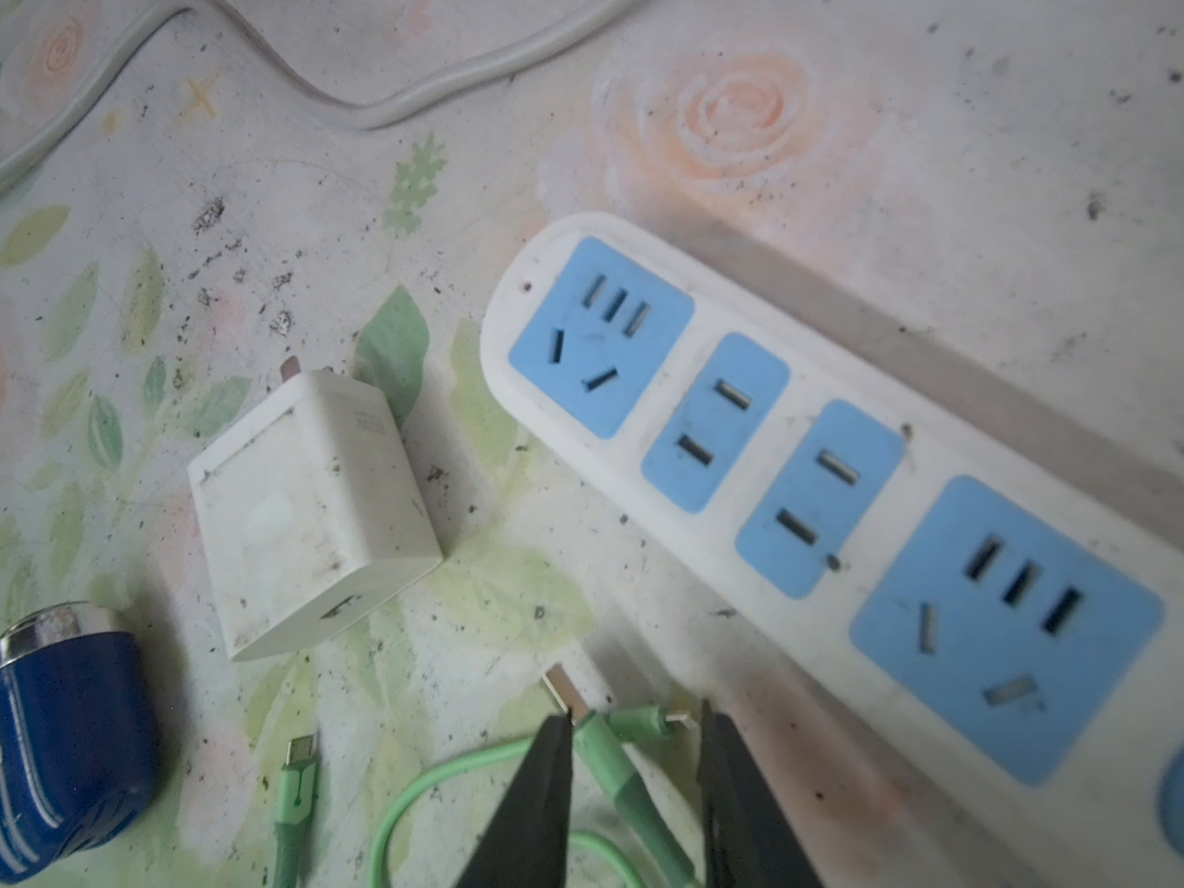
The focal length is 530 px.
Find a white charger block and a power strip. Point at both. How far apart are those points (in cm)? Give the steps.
White charger block: at (308, 502), depth ≈ 13.9 cm
Power strip: at (1166, 740), depth ≈ 8.0 cm
Gap across the image ≈ 16.7 cm
Depth gap = 13.9 − 8.0 = 5.9 cm
Distance = √(gap across the image² + depth gap²) = √(16.7² + 5.9²) = 17.7 cm
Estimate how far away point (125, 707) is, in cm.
17.6
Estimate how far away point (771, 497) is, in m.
0.103
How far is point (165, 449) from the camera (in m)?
0.208
